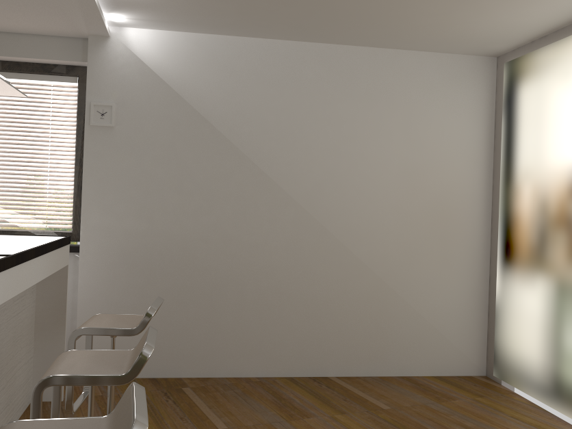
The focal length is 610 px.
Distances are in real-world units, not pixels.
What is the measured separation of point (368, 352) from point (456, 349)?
0.78 m

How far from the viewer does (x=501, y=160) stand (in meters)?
5.10

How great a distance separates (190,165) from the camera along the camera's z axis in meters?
4.82

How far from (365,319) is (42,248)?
2.77 m

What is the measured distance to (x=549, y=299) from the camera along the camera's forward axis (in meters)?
4.42

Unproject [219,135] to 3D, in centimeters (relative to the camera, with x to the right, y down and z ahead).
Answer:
(-54, -63, 485)

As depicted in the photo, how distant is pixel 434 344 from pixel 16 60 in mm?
4159

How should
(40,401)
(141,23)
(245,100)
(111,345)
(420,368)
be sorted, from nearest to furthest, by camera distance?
(40,401)
(111,345)
(141,23)
(245,100)
(420,368)

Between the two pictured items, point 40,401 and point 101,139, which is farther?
point 101,139

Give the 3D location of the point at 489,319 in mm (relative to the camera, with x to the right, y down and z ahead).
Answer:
(1745, 902, 5275)

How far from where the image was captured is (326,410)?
4.22m

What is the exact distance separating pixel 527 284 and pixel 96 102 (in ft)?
11.8

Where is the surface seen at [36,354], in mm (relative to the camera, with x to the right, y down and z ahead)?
(-1703, 957, 4131)

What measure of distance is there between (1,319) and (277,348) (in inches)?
90.4

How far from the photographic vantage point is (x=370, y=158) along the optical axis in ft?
16.7

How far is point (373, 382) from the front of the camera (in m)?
4.95

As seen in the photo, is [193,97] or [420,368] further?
[420,368]

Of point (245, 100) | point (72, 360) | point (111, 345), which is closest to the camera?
point (72, 360)

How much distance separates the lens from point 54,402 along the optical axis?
2627mm

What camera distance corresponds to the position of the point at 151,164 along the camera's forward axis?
187 inches

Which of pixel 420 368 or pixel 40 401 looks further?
pixel 420 368

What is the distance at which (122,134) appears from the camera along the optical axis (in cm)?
472

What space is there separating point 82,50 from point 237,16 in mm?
1343
